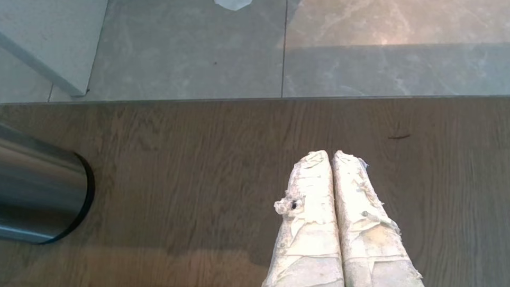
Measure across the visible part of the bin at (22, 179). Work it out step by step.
Actual span ≈ 21.7 cm
Edges: (13, 239), (30, 135)
Span in the image = √((30 − 13)² + (239 − 135)²) = 105 px
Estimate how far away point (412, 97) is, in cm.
80.9
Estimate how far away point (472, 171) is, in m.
0.748
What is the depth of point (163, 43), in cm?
91.1
